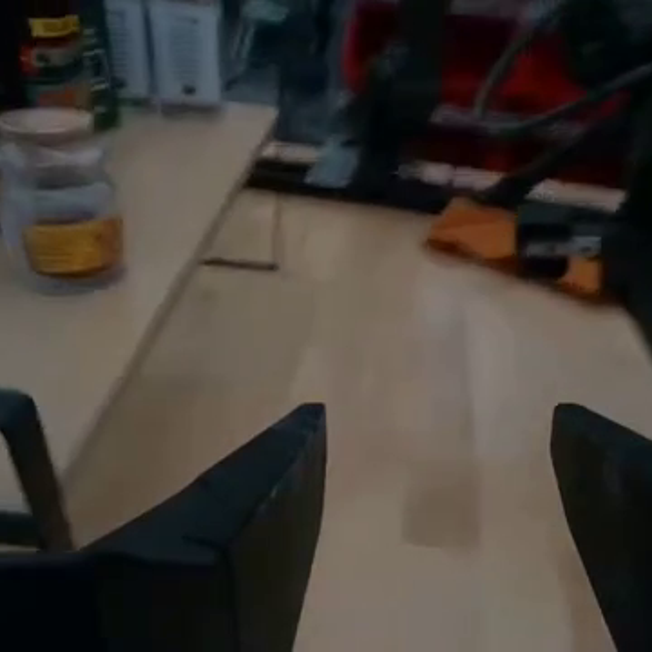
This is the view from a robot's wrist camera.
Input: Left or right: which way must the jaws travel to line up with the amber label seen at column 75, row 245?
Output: left
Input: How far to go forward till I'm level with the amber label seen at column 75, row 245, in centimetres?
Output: 11 centimetres
